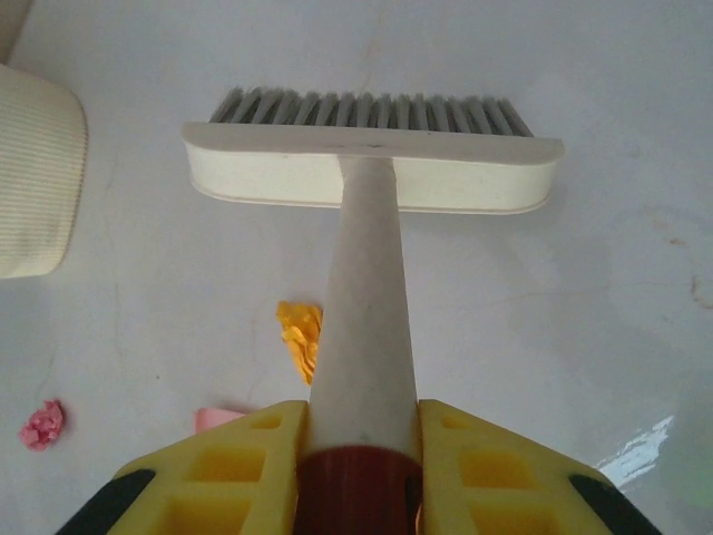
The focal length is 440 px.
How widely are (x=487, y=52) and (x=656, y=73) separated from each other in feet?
0.291

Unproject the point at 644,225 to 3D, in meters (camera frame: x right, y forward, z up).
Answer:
(0.151, 0.225, 0.022)

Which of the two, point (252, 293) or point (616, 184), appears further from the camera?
point (252, 293)

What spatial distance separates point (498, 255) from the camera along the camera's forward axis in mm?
258

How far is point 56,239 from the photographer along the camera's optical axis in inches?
16.98

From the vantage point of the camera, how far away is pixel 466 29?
26.4 cm

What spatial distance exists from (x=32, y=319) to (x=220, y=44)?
36.5 cm

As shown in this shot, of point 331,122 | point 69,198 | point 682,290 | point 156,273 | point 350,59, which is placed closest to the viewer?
point 331,122

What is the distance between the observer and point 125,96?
403mm

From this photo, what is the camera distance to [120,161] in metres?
0.408

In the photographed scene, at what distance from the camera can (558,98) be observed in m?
0.242

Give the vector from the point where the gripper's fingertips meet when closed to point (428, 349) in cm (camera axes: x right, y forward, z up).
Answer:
(4.6, 18.4, -1.8)

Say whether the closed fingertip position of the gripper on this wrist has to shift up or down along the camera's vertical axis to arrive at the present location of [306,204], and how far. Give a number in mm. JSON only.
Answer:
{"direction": "up", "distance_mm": 59}

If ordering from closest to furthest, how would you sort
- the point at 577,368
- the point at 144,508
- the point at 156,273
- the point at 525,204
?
the point at 144,508, the point at 525,204, the point at 577,368, the point at 156,273

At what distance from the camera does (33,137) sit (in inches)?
15.05

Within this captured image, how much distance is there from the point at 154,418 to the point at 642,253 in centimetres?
39.8

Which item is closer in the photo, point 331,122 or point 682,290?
point 331,122

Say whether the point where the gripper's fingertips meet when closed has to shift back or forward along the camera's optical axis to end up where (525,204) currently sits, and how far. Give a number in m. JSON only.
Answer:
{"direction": "forward", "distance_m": 0.077}

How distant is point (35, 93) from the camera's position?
38.9cm

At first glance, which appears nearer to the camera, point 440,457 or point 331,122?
point 440,457

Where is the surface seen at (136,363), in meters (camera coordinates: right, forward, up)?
(-0.202, 0.403, -0.089)

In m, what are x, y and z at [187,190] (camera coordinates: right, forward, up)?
(-0.141, 0.370, 0.066)

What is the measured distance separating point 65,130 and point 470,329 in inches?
15.91

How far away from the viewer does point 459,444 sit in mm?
75

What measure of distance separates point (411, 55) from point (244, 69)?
0.454 ft

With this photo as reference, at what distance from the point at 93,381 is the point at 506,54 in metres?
0.459

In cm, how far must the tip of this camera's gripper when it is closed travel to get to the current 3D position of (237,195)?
11.3
